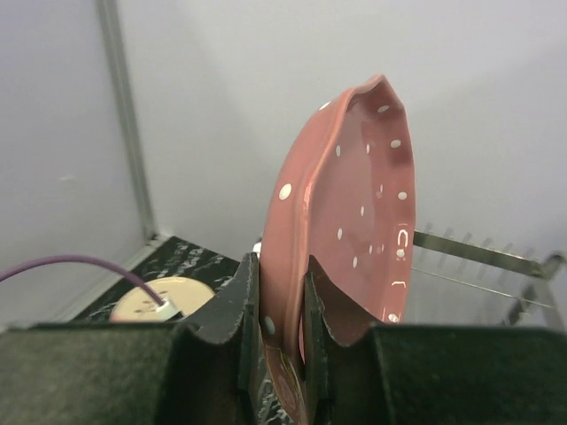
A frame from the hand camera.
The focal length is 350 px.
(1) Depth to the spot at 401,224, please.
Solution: Around 263 millimetres
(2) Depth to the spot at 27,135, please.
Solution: Around 659 millimetres
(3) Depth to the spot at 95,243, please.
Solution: Around 896 millimetres
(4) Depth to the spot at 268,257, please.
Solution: Around 123 millimetres
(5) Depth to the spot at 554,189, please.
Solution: Around 557 millimetres
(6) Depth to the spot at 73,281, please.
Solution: Around 872 millimetres
